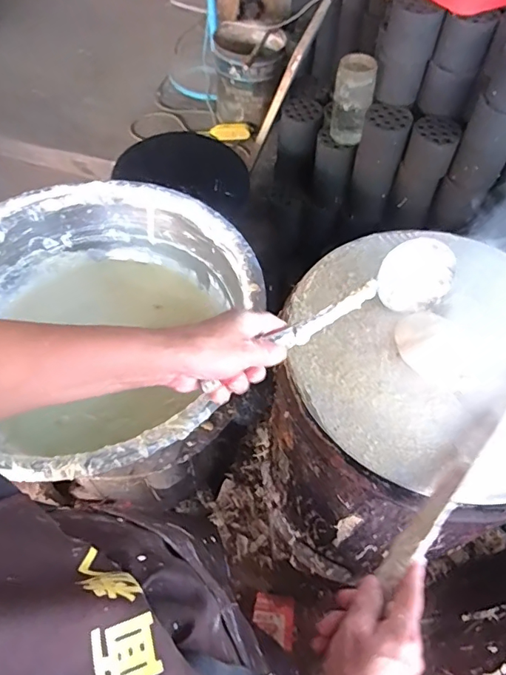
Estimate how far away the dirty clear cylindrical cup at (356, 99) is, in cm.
105.5
